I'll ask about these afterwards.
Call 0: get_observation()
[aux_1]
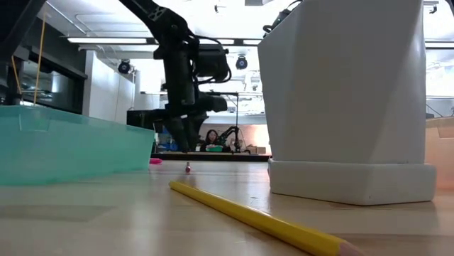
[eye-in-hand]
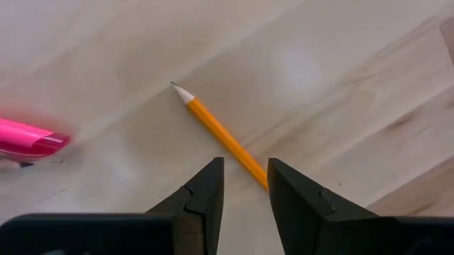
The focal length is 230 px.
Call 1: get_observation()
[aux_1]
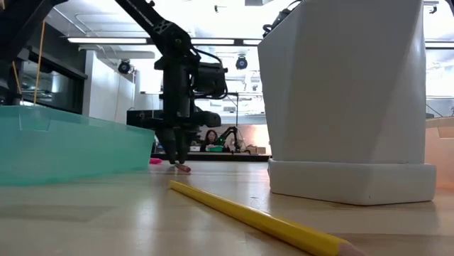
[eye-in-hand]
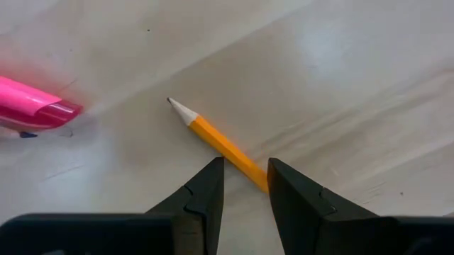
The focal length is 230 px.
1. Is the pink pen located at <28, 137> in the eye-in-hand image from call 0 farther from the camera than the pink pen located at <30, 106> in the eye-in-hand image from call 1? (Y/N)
Y
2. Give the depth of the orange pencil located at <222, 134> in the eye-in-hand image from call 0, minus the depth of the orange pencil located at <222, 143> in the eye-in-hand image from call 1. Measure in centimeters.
2.7 cm
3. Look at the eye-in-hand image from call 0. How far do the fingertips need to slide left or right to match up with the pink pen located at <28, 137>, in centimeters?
left by 11.3 cm
